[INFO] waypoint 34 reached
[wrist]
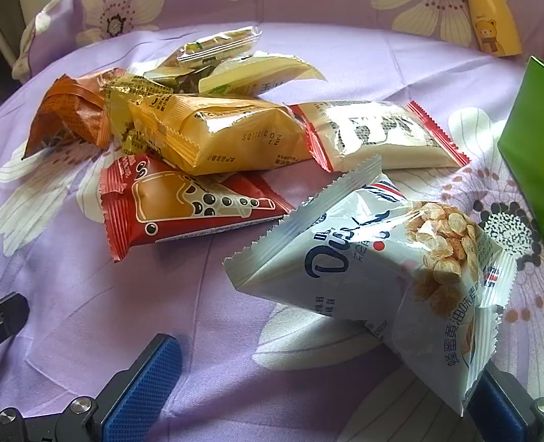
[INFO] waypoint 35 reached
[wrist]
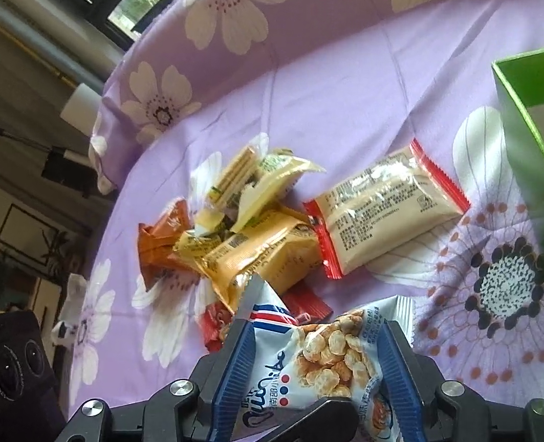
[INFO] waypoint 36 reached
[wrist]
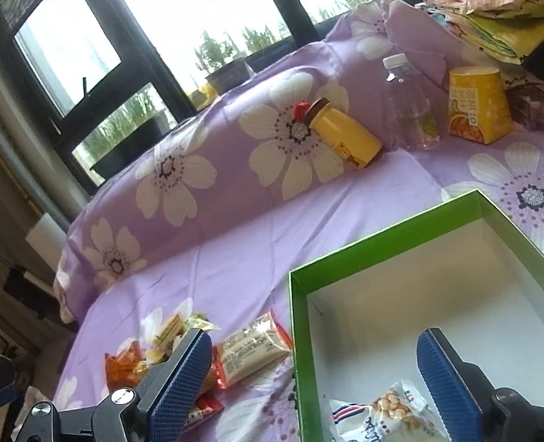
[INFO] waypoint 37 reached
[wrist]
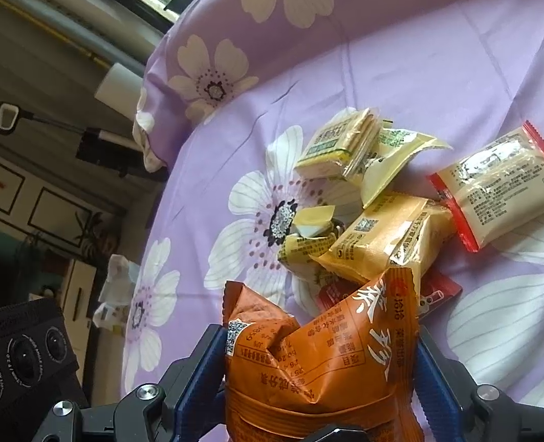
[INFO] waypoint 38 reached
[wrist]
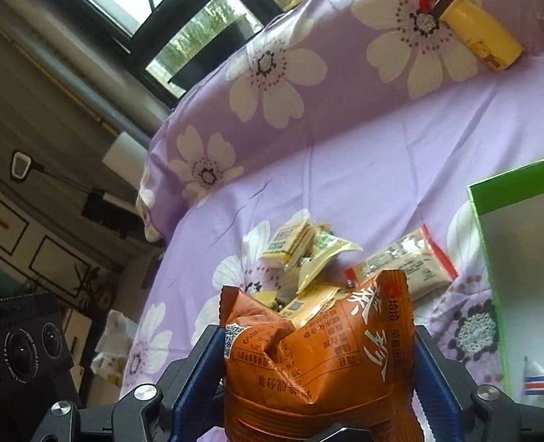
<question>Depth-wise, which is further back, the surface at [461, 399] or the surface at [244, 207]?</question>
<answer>the surface at [244, 207]</answer>
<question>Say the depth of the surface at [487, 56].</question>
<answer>approximately 331 mm</answer>
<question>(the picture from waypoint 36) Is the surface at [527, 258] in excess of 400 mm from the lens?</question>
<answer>no</answer>
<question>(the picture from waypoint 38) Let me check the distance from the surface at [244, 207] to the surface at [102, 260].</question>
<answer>approximately 2270 mm</answer>
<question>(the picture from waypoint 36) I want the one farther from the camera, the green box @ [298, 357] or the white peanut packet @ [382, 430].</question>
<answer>the green box</answer>
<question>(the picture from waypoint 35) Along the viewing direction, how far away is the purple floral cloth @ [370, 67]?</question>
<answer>approximately 291 mm</answer>
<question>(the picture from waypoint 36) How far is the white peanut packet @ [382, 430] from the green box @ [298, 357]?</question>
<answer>approximately 84 mm</answer>
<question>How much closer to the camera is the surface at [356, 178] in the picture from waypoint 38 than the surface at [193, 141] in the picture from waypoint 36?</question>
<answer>241 mm</answer>
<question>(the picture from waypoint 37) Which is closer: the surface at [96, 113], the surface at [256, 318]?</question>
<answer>the surface at [256, 318]</answer>
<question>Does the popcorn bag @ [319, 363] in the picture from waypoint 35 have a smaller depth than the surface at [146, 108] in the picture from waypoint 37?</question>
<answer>yes</answer>
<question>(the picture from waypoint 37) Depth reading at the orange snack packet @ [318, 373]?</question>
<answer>approximately 87 mm</answer>
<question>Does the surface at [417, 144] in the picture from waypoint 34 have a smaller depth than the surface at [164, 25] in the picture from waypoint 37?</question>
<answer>yes</answer>
